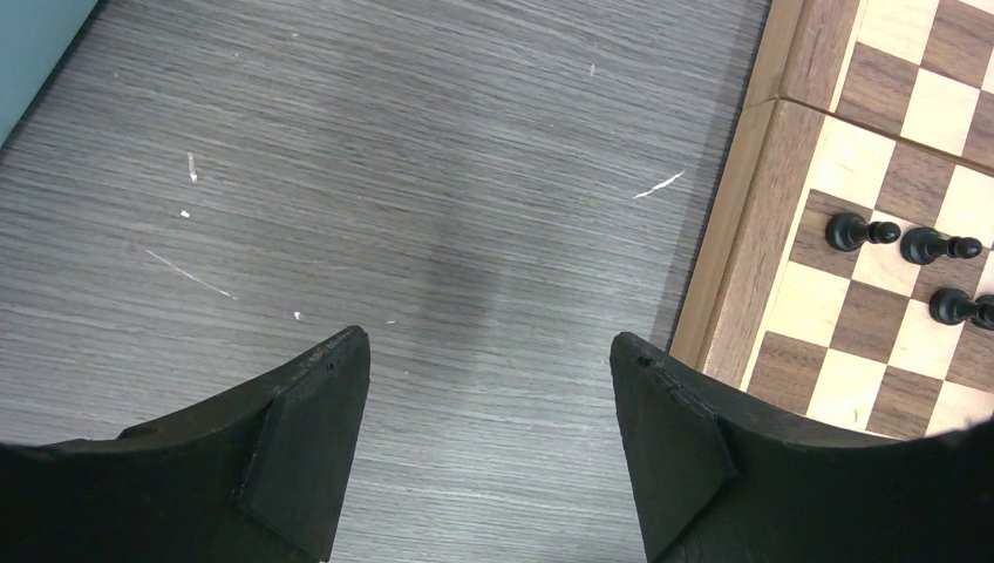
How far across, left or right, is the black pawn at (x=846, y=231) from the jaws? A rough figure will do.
right 139 mm
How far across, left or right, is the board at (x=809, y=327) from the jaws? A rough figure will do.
right 130 mm
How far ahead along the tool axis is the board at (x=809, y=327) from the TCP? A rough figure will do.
36 mm
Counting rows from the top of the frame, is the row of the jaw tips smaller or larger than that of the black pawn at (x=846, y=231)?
larger
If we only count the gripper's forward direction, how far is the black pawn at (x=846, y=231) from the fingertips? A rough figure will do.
59 mm
